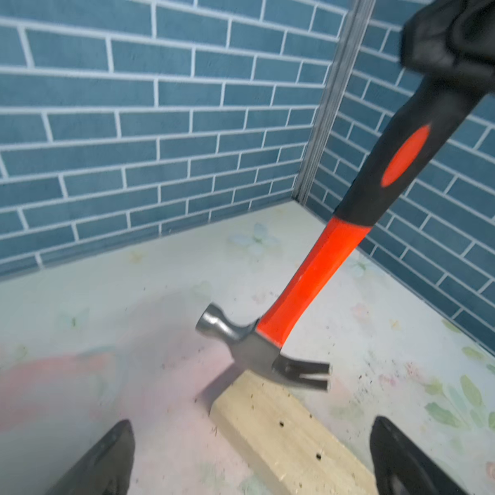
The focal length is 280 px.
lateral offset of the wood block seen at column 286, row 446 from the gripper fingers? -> 3.8 cm right.
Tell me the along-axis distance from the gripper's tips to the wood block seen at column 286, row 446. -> 12.3 cm.
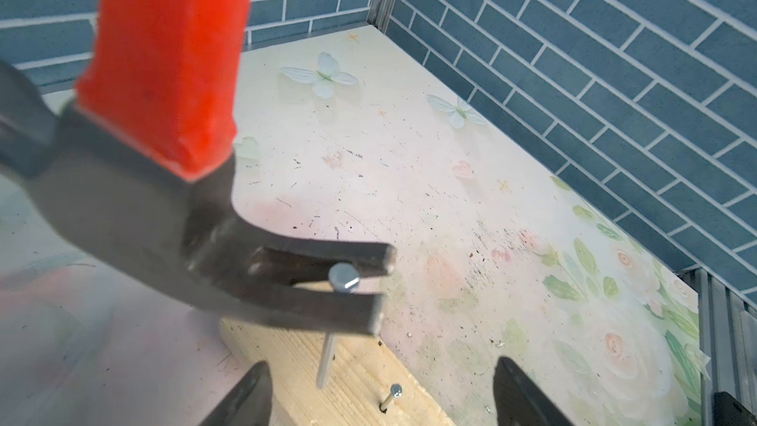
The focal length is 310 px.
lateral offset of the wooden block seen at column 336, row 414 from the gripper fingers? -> 3.1 cm left.
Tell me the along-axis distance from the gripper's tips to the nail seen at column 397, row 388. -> 7.5 cm.
